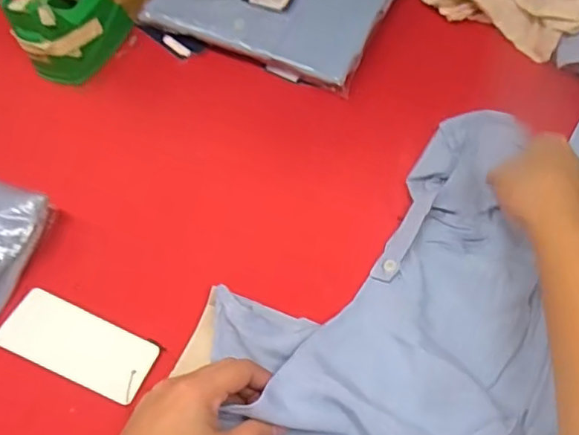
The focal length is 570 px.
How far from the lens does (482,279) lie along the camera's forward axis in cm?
42.4

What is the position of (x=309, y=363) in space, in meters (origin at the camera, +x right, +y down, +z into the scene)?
(0.016, 0.103, 0.396)

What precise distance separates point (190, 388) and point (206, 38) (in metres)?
0.35

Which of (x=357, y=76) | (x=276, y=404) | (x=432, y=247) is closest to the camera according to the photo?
(x=276, y=404)

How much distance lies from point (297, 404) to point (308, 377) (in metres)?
0.02

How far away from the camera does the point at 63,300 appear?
50.8 centimetres

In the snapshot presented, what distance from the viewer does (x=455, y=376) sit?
37.9cm

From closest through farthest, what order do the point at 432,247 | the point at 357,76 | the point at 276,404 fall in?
the point at 276,404 → the point at 432,247 → the point at 357,76

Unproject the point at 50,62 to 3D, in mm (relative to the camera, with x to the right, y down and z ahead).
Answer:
(-208, -136, 581)

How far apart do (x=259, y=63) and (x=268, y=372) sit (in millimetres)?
310

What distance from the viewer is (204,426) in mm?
352

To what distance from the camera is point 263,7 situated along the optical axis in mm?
569

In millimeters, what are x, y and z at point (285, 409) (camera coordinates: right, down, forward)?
(-1, 127, 371)

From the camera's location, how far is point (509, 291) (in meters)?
0.42

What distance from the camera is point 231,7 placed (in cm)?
56.8

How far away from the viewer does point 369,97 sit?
53.1cm

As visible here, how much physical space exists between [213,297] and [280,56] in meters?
0.24

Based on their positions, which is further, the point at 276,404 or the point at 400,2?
the point at 400,2

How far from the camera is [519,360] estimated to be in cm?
38.8

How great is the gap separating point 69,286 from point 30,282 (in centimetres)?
2.8

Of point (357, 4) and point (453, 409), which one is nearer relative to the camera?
point (453, 409)

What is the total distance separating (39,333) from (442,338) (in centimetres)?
32.4
